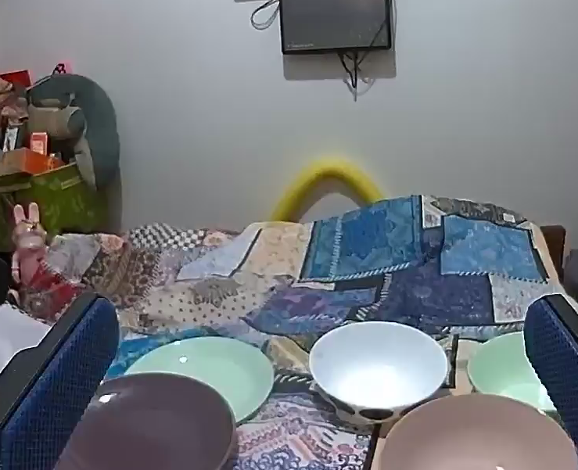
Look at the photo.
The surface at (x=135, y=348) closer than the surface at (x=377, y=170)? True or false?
true
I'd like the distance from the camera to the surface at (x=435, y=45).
about 1.59 metres
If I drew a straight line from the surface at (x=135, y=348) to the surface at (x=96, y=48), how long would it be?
about 1.69 metres
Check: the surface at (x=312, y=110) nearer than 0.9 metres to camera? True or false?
false
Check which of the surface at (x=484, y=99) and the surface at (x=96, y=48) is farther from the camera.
the surface at (x=96, y=48)
